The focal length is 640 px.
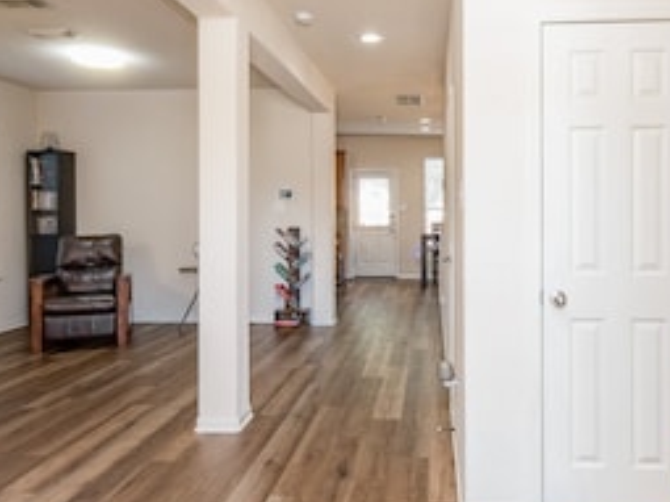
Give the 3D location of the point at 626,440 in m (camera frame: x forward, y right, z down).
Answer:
(2.48, 1.18, 0.75)

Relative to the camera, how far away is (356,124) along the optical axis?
9900mm

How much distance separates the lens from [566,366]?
2.50 meters

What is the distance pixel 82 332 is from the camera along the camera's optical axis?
6206 millimetres

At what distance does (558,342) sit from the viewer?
250 cm

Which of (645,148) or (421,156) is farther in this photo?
(421,156)

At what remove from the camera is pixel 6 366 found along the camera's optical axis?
5.60 metres

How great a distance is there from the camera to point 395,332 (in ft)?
21.8

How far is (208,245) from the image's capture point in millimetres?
3786

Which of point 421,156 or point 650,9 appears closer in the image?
point 650,9

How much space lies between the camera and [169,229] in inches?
291

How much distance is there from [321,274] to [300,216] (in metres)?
0.69

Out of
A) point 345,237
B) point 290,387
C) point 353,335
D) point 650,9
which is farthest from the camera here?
point 345,237

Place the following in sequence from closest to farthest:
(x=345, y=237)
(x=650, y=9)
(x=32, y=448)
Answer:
(x=650, y=9)
(x=32, y=448)
(x=345, y=237)

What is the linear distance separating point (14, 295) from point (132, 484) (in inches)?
191

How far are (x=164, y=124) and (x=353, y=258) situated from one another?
4798mm

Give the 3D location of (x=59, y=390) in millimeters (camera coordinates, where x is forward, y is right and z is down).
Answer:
(4826, -1883, 952)

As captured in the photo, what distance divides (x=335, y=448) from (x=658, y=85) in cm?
238

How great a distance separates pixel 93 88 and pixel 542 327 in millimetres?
6260

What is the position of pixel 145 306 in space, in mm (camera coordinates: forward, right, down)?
(7511, -2038, 579)

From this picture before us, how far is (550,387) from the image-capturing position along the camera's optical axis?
2519mm

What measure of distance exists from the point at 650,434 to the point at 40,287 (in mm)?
5378

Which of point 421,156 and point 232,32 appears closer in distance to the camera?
point 232,32
